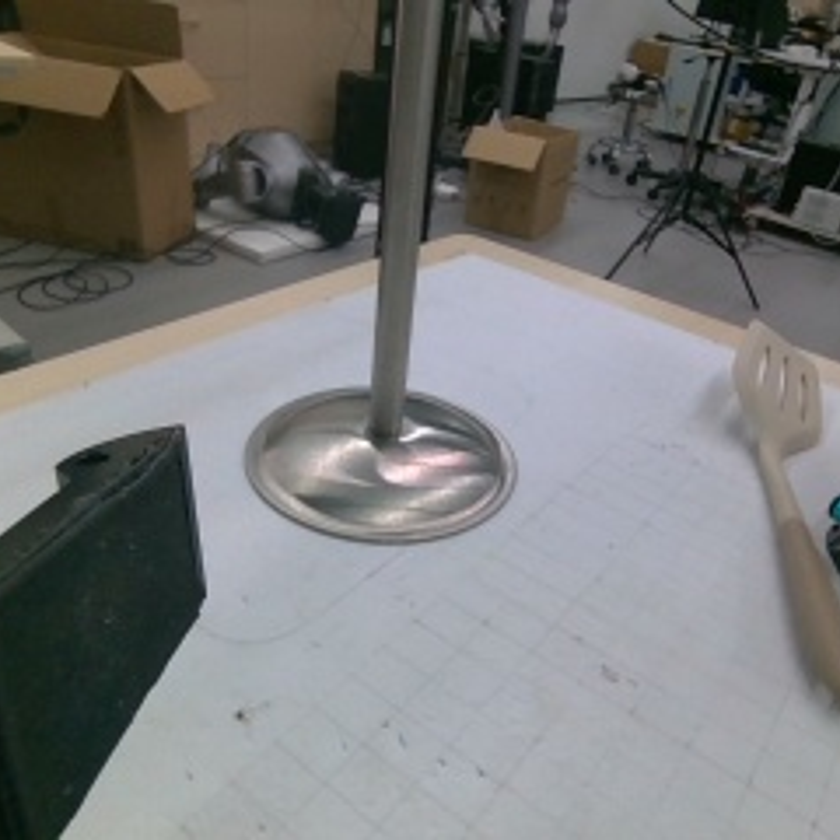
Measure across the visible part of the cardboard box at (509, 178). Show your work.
Real size ~ 39.4 cm
Edge pixels: (470, 178), (568, 178)
Apparent size = 568 - 470 = 98 px
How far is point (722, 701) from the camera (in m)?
0.311
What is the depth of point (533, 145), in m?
2.742
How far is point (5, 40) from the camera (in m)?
2.067
